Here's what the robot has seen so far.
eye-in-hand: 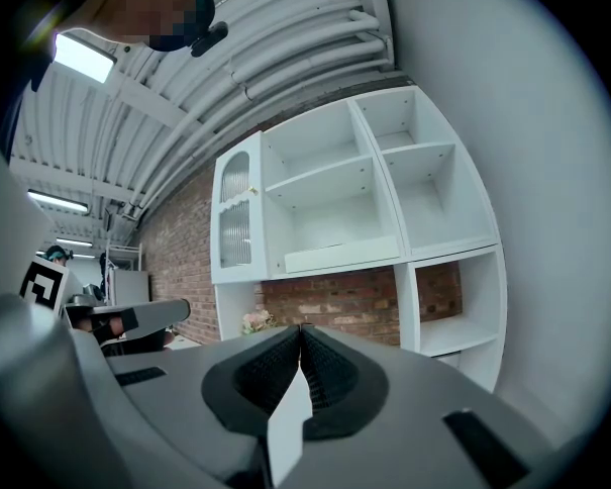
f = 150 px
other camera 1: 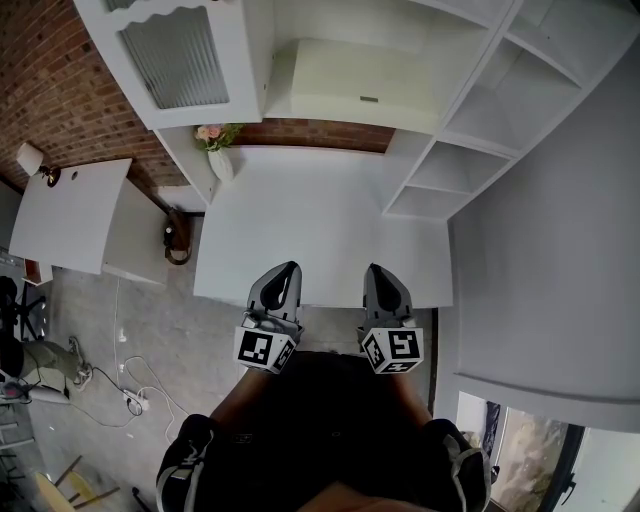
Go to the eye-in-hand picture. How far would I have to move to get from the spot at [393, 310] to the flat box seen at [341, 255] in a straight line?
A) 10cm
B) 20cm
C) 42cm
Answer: C)
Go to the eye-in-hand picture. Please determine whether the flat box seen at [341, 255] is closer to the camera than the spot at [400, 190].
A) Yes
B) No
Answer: A)
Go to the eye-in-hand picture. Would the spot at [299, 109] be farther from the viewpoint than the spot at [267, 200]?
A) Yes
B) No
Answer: A)
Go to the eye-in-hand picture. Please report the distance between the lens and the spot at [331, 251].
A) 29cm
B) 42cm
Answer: B)
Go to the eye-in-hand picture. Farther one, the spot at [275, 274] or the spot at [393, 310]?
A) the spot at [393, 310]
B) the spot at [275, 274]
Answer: A)
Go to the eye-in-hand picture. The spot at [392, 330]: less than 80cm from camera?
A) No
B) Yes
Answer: B)
